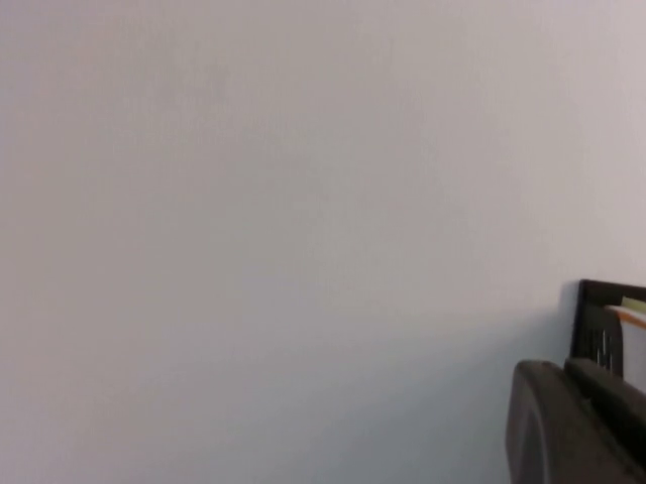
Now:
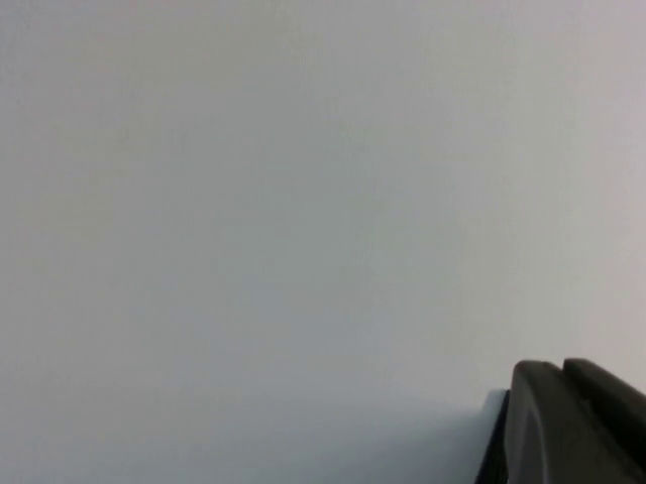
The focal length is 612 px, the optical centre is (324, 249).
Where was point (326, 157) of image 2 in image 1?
[350, 72]
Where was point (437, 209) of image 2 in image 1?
[468, 103]
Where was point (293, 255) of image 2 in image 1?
[336, 173]
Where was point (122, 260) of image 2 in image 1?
[176, 206]
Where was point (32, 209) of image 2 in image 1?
[86, 172]
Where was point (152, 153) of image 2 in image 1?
[186, 99]
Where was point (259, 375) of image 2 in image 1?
[325, 296]
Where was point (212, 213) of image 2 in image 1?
[252, 146]
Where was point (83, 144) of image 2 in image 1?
[121, 102]
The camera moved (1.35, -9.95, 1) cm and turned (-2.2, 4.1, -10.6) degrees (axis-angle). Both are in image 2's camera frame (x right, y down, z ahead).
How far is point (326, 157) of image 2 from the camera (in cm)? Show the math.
Same point in image 1: (350, 72)
Lens distortion: small
With the camera's turn undone = (350, 72) rotated by (2.2, -4.1, 10.6) degrees = (341, 51)
Disparity in y = 51 - 157 = -106 px
Pixels from centre = 51 - 249 = -198 px
Depth = (focal length * move down - pixels from centre * move ahead) / disparity = (612 * (-9.95) - (-198) * 1) / (-106) = (-6089.4 - (-198)) / (-106) = -5891.4 / (-106) = 55.6 cm
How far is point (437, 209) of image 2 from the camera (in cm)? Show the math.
Same point in image 1: (468, 103)
Lens distortion: small
With the camera's turn undone = (468, 103) rotated by (2.2, -4.1, 10.6) degrees = (450, 105)
Disparity in y = 105 - 209 = -104 px
Pixels from centre = 105 - 249 = -144 px
Depth = (focal length * move down - pixels from centre * move ahead) / disparity = (612 * (-9.95) - (-144) * 1) / (-104) = (-6089.4 - (-144)) / (-104) = -5945.4 / (-104) = 57.2 cm
